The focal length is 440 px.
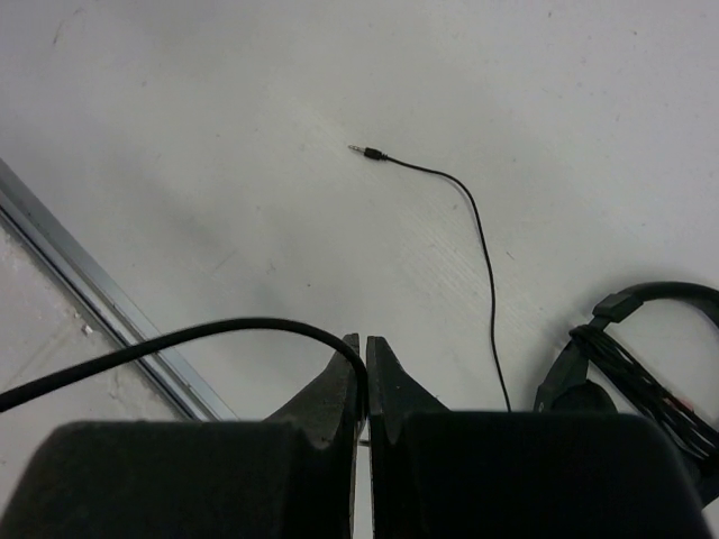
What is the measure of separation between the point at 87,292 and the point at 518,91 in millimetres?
425

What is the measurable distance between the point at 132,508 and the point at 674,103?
1.528 feet

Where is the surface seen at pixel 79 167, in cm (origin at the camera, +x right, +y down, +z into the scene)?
(-26.4, -9.7, 40.4)

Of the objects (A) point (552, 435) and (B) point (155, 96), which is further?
(B) point (155, 96)

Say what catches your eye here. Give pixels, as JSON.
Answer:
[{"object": "thin black cord", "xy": [227, 326]}]

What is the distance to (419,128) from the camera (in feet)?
1.258

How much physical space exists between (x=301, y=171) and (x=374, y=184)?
66mm

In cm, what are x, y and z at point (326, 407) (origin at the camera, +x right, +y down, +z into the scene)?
(-0.7, 2.6, 8.5)

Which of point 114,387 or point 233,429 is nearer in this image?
point 233,429

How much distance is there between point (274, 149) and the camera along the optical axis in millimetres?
392

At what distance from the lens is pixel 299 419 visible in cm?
7.9

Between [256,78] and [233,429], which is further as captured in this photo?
[256,78]

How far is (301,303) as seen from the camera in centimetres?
38.9

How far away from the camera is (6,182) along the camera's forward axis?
408mm

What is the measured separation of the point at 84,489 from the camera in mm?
31

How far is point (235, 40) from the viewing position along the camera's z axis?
0.395m

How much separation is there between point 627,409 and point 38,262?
535 mm

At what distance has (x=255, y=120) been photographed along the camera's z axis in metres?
0.393
